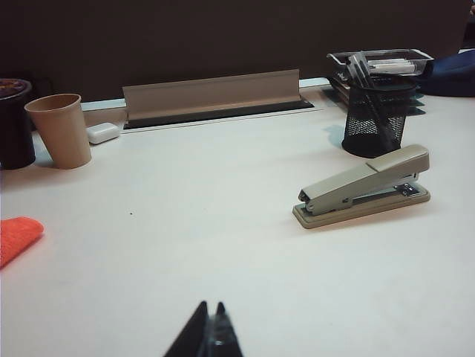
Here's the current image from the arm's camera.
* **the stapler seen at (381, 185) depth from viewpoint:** 35.8 cm
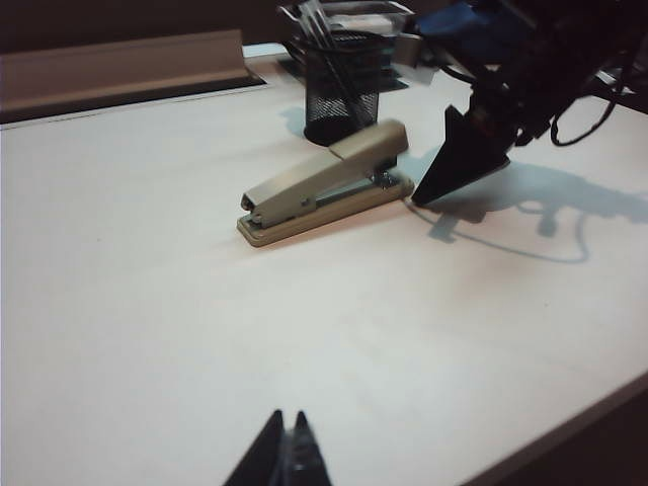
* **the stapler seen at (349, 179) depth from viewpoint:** 36.4 cm
